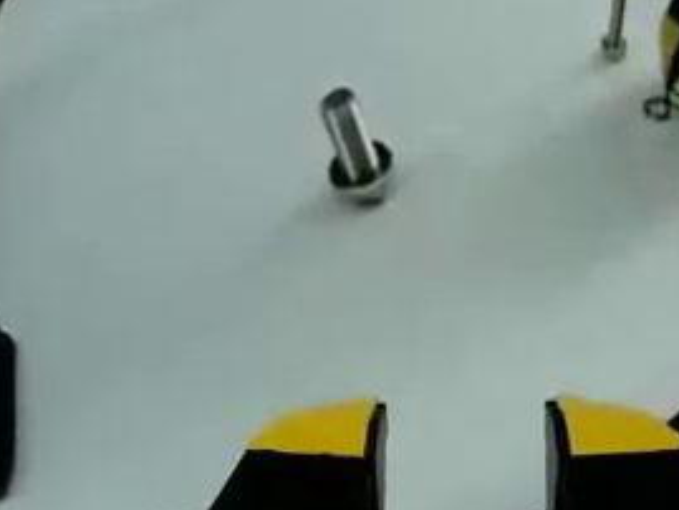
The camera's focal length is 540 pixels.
In the real scene, the surface at (x=493, y=501) and the surface at (x=665, y=124) are separated by 230 mm, point to point.
The distance from the camera to the surface at (x=493, y=501) comes out to 204 mm.
The depth of the surface at (x=114, y=6) is 517 mm.
From the viewpoint of this photo, the surface at (x=266, y=289) is 285 mm away.
The scene depth at the surface at (x=410, y=407) is 234 mm.
Of the surface at (x=377, y=231) and the surface at (x=29, y=104), the shallower in depth is the surface at (x=377, y=231).
The photo places the surface at (x=665, y=124) at a depth of 265 mm.
